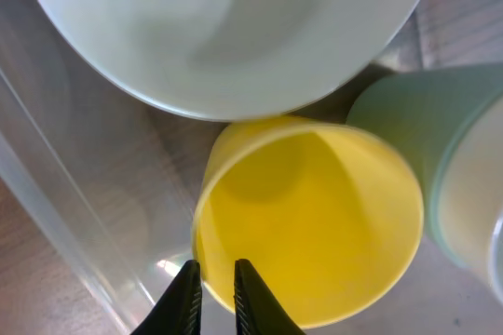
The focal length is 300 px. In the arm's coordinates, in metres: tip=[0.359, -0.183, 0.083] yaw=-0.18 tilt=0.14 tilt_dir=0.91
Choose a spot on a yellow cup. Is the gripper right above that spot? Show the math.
Yellow cup: at (309, 209)
Where the gripper would land: (210, 174)
Error right in the image: about 0.049 m
Error up in the image: about -0.007 m
Image right, in the arm's axes = (cos(yaw), sin(yaw)) = (cos(-0.18), sin(-0.18)) = (0.984, -0.179)
Image up, in the arm's axes = (-sin(yaw), cos(yaw)) = (0.179, 0.984)
Move = error right * image right + error up * image up = 0.049 * (0.984, -0.179) + (-0.007) * (0.179, 0.984) = (0.047, -0.016) m
Target = tip + move = (0.359, -0.183) + (0.047, -0.016) = (0.406, -0.199) m
Length of the move = sqrt(0.047^2 + (-0.016)^2) = 0.050 m
Lined up (within 0.02 m)? 0.050 >= 0.02, so no
